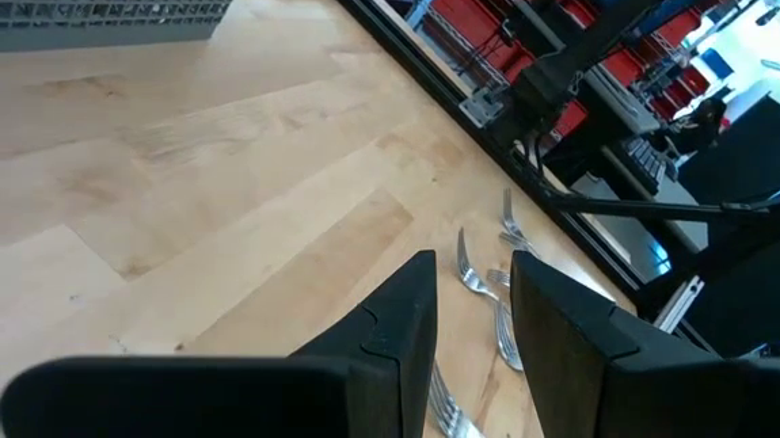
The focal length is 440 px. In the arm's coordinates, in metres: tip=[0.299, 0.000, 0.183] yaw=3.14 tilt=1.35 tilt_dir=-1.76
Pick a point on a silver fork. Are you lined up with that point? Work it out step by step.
Silver fork: at (475, 284)
Where the gripper would land, going straight down: below the picture
Error right in the picture ~ 0.185 m
Error up in the picture ~ 0.234 m
Picture right, in the arm's axes = (cos(yaw), sin(yaw)) = (cos(3.14), sin(3.14)) = (-1.000, 0.002)
Picture up, in the arm's axes = (-sin(yaw), cos(yaw)) = (-0.002, -1.000)
Move = error right * picture right + error up * picture up = 0.185 * (-1.000, 0.002) + 0.234 * (-0.002, -1.000) = (-0.185, -0.234) m
Target = tip + move = (0.299, 0.000) + (-0.185, -0.234) = (0.114, -0.234) m
Length of the move = sqrt((-0.185)**2 + (-0.234)**2) = 0.298 m
Lined up (within 0.02 m)? 0.298 >= 0.02, so no
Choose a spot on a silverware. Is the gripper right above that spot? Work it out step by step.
Silverware: at (453, 415)
Where the gripper would land, going straight down: below the picture
Error right in the picture ~ 0.158 m
Error up in the picture ~ 0.092 m
Picture right, in the arm's axes = (cos(yaw), sin(yaw)) = (cos(3.14), sin(3.14)) = (-1.000, 0.002)
Picture up, in the arm's axes = (-sin(yaw), cos(yaw)) = (-0.002, -1.000)
Move = error right * picture right + error up * picture up = 0.158 * (-1.000, 0.002) + 0.092 * (-0.002, -1.000) = (-0.158, -0.092) m
Target = tip + move = (0.299, 0.000) + (-0.158, -0.092) = (0.141, -0.092) m
Length of the move = sqrt((-0.158)**2 + (-0.092)**2) = 0.183 m
Lined up (within 0.02 m)? 0.183 >= 0.02, so no
